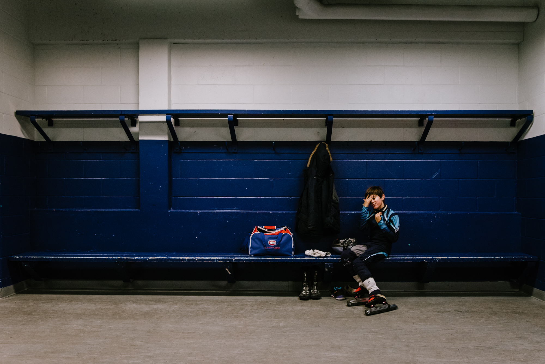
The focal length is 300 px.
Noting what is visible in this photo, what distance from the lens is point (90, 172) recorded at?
3764mm

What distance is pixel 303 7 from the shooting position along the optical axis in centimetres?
338

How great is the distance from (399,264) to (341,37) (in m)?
2.81

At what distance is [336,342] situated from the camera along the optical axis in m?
2.34

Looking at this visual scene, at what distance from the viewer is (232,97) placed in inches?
147

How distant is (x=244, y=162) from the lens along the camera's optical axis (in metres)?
3.73

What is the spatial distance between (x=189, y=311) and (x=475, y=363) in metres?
2.38

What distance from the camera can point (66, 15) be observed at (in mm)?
3742

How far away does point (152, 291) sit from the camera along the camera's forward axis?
3555 millimetres

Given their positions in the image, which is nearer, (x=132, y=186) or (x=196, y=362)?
(x=196, y=362)

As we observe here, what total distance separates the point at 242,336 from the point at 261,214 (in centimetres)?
146

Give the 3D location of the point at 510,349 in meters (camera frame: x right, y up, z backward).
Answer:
(1.78, -1.25, -2.25)

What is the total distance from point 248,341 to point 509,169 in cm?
362

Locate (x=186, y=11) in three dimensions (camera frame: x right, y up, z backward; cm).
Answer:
(-105, 207, -367)

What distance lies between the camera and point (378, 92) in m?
3.72

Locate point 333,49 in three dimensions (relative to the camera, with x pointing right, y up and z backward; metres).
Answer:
(0.75, 1.64, -3.73)

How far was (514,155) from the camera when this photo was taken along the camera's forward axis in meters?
3.67

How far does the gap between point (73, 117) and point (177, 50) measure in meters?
1.50

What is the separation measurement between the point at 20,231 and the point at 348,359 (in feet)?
12.6

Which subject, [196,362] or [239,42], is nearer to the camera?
[196,362]

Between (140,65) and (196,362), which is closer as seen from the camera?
(196,362)
